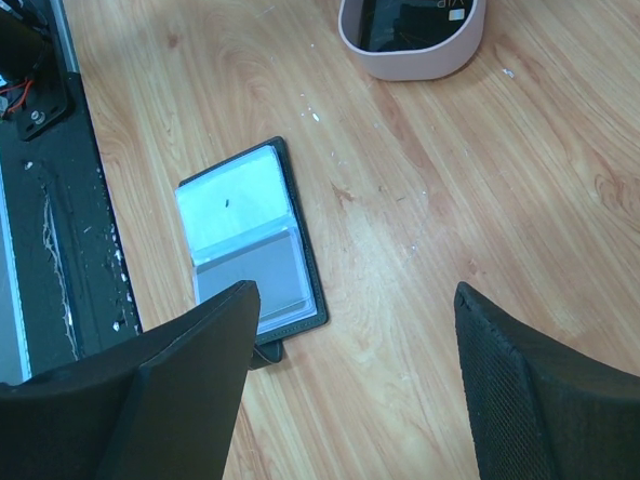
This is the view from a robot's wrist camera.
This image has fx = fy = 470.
Camera distance of the tabletop @ (565,247)?
a) 114.6 centimetres b) 13.6 centimetres c) 27.6 centimetres d) 56.3 centimetres

c

Camera distance of the card holder @ (244,240)?
a) 36.8 centimetres b) 66.1 centimetres c) 20.5 centimetres d) 11.4 centimetres

a

Camera distance of pixel (423,135)?
a) 61.4 centimetres b) 33.6 centimetres

b

Camera distance of pixel (507,359)?
a) 14.0 centimetres b) 8.5 centimetres

b

